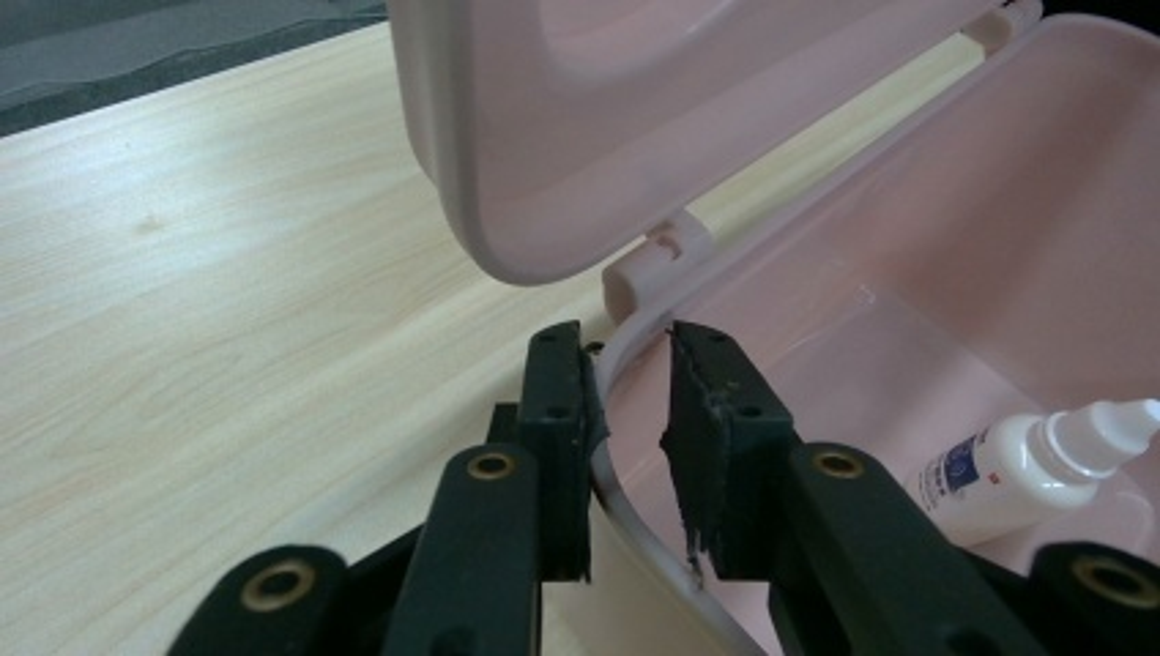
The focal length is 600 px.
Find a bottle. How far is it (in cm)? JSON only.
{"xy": [1021, 474], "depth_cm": 17.1}
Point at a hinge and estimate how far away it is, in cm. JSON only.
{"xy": [674, 250], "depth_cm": 11.6}
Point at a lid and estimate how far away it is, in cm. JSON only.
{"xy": [595, 105], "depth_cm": 8.1}
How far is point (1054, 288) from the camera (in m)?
0.226
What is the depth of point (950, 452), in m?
0.196
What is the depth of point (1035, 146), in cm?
21.0
